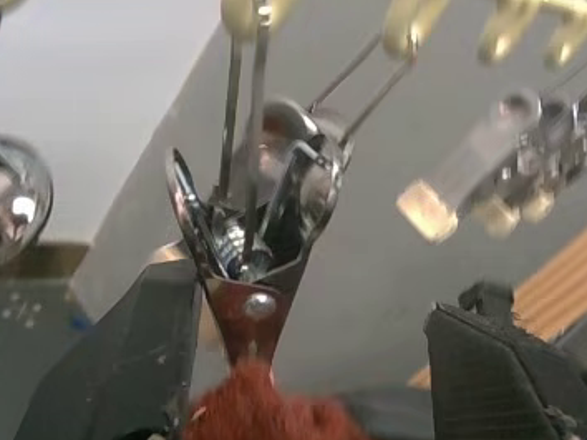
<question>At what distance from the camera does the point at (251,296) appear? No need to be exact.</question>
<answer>10cm</answer>
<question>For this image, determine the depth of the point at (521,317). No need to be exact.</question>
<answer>51cm</answer>
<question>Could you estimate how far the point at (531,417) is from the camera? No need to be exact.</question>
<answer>7cm</answer>
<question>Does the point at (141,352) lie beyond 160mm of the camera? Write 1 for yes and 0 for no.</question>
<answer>0</answer>
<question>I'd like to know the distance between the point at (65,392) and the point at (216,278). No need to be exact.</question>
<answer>4cm</answer>
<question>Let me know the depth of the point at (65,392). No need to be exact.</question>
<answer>7cm</answer>
